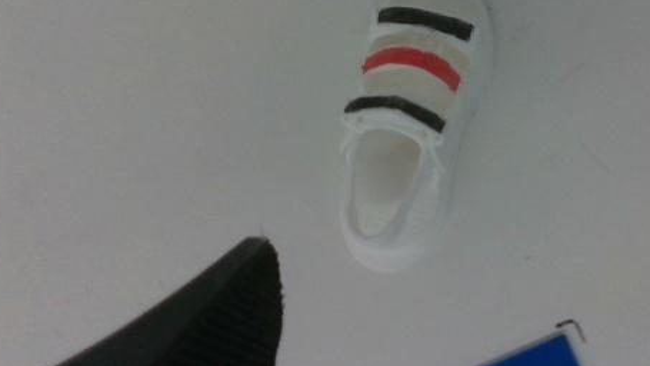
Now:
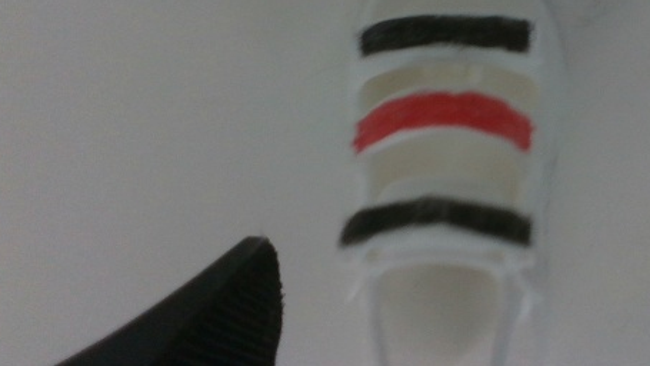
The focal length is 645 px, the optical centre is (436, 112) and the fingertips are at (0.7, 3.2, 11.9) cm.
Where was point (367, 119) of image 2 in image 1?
[373, 56]
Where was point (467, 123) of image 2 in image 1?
[425, 68]
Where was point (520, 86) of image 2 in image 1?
[461, 59]
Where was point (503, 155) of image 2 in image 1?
[441, 90]
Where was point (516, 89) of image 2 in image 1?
[458, 60]
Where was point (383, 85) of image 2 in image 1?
[386, 41]
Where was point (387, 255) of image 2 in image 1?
[368, 121]
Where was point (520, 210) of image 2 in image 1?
[441, 116]
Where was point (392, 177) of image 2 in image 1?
[379, 86]
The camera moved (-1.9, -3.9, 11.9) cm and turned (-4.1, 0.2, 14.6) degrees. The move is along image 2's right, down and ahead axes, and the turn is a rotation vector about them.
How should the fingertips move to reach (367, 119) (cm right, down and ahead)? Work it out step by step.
In image 1: (373, 56)
Lens distortion: small
Corrected for the turn = (373, 56) rotated by (4.1, -0.2, -14.6) degrees = (352, 28)
Shift in y = 28 − 119 = -91 px
Pixels from centre = 28 − 112 = -84 px
Depth = (focal length × move down − pixels from centre × move ahead) / shift = (645 × (-3.9) − (-84) × 11.9) / (-91) = (-2515.5 − (-999.6)) / (-91) = -1515.9 / (-91) = 16.7 cm
Right of the camera = (x − centre x) × depth / focal length = (367 − 436) × 16.7 / 645 = -1.8 cm
Down from the camera = (y − centre y) × depth / focal length = (119 − 112) × 16.7 / 645 = 0.2 cm
From the fingertips = (right, down, depth) − fingertips = (-1.8, 0.2, 16.7) − (0.7, 3.2, 11.9) = (-2.5, -3.0, 4.8) cm
Would the fingertips close on that exact spot? no
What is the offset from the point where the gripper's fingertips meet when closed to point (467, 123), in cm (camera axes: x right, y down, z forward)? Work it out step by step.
In image 1: (425, 68)
Lens distortion: small
Corrected for the turn = (425, 68) rotated by (4.1, -0.2, -14.6) degrees = (406, 26)
Shift in y = 26 − 123 = -97 px
Pixels from centre = 26 − 112 = -86 px
Depth = (focal length × move down − pixels from centre × move ahead) / shift = (645 × (-3.9) − (-86) × 11.9) / (-97) = (-2515.5 − (-1023.4)) / (-97) = -1492.1 / (-97) = 15.4 cm
Right of the camera = (x − centre x) × depth / focal length = (467 − 436) × 15.4 / 645 = 0.7 cm
Down from the camera = (y − centre y) × depth / focal length = (123 − 112) × 15.4 / 645 = 0.3 cm
From the fingertips = (right, down, depth) − fingertips = (0.7, 0.3, 15.4) − (0.7, 3.2, 11.9) = (0.0, -2.9, 3.5) cm
Would the fingertips close on that exact spot? no
